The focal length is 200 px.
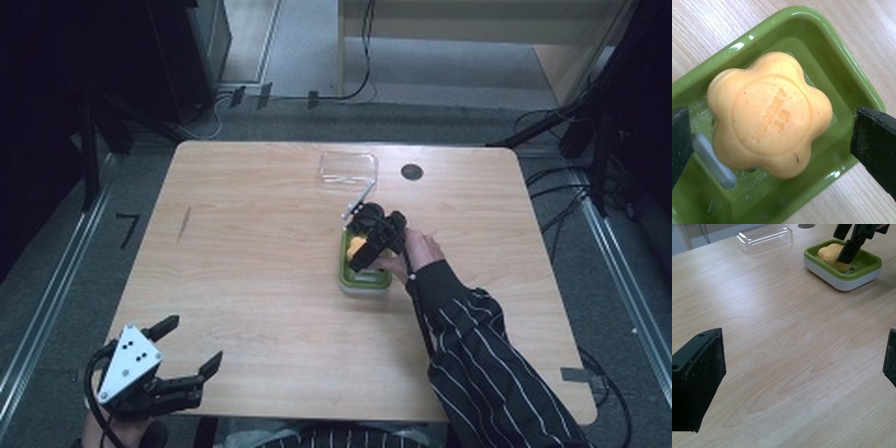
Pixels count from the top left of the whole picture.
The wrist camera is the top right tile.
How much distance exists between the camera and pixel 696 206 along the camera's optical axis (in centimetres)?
10.9

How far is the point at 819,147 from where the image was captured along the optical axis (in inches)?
5.29

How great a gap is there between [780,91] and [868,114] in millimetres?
39

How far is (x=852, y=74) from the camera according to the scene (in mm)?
126

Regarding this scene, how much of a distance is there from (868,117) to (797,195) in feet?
0.194

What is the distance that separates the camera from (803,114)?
0.099m

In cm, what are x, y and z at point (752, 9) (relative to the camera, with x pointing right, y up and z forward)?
(-2.3, 7.4, 14.4)

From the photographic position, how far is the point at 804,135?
100mm

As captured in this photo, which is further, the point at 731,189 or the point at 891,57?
the point at 891,57

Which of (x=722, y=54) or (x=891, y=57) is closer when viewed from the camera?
(x=722, y=54)

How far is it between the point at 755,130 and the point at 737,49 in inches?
1.81

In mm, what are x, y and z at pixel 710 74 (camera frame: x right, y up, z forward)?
(-40, 21, 107)

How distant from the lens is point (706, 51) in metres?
0.135

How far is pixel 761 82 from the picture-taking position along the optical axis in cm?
9.7

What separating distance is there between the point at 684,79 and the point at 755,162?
0.056m

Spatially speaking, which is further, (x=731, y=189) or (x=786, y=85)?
(x=731, y=189)

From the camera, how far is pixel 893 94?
166 millimetres
